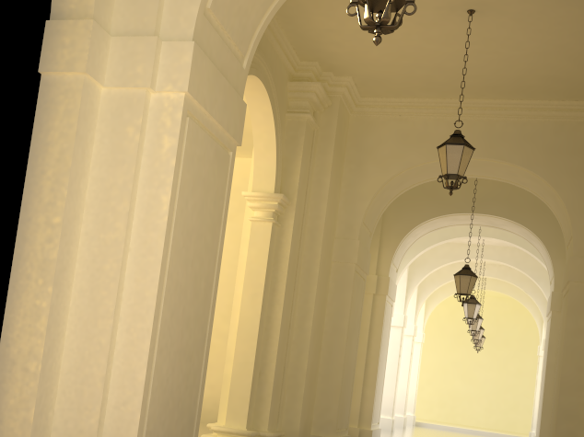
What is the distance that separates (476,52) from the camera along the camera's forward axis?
41.8 feet

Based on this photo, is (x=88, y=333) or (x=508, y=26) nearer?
(x=88, y=333)

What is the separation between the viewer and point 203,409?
1938 cm

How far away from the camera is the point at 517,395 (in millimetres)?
38697

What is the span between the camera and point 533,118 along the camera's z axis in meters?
14.5

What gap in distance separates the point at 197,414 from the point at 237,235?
12.9 meters

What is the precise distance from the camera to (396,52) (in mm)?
13032

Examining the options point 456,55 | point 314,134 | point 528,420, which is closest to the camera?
point 456,55

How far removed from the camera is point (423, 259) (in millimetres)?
28031

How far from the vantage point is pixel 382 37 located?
12.5 metres

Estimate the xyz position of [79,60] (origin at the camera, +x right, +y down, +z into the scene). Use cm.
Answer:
(-168, -124, 641)

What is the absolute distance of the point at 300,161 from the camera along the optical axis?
1347 cm

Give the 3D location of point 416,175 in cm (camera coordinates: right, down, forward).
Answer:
(232, -79, 1550)

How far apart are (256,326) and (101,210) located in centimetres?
651

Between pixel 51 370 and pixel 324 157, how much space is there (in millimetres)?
8727

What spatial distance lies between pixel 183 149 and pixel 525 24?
22.1 feet

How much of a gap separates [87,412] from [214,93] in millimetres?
2960

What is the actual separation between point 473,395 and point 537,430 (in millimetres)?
21295

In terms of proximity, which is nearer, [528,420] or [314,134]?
[314,134]

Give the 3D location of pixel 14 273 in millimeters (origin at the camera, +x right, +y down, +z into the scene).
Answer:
(-2189, 430, 6214)

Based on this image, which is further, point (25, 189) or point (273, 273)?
point (273, 273)

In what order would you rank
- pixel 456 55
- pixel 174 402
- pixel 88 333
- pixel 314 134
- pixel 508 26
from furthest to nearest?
pixel 314 134, pixel 456 55, pixel 508 26, pixel 174 402, pixel 88 333

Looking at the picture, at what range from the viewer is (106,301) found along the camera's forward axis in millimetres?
6300
